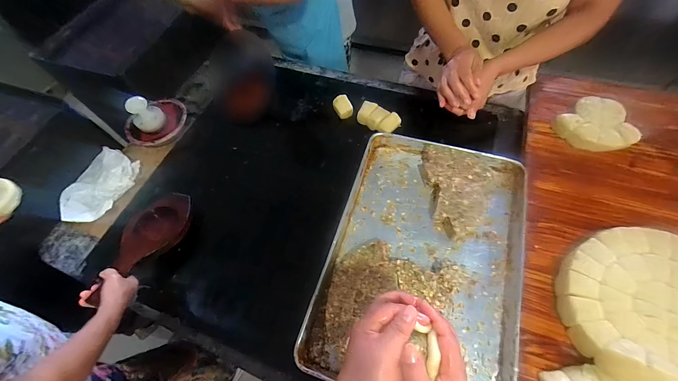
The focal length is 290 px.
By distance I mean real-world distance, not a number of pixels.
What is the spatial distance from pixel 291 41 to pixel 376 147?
57.1 cm

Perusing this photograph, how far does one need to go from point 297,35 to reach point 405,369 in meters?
1.09

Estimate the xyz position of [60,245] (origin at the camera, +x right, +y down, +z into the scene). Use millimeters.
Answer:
(-764, 151, 788)

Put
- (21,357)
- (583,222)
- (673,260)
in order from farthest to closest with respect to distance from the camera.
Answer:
(583,222), (673,260), (21,357)

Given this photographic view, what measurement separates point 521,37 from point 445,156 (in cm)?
31.2

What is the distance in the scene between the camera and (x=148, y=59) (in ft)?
2.90

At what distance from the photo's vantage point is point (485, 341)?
590 millimetres

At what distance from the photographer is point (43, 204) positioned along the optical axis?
29.56 inches

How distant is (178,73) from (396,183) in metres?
0.84

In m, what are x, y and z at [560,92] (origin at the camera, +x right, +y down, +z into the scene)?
(0.658, -0.290, 0.856)

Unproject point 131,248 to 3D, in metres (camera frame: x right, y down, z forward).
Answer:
(-0.498, 0.138, 0.691)

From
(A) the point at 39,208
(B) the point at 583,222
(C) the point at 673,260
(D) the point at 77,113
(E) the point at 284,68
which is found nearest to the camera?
(C) the point at 673,260

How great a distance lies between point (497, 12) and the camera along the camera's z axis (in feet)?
2.09

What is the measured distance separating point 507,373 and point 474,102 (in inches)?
20.84

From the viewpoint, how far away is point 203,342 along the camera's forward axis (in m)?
0.64

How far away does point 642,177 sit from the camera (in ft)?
2.29

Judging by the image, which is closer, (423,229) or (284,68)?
(423,229)

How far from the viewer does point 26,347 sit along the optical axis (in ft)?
1.42

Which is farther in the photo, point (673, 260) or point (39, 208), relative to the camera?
point (39, 208)

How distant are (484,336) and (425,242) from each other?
223 mm

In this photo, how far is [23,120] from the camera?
2.573ft

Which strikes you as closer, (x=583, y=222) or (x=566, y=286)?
(x=566, y=286)

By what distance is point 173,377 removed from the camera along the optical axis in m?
0.74
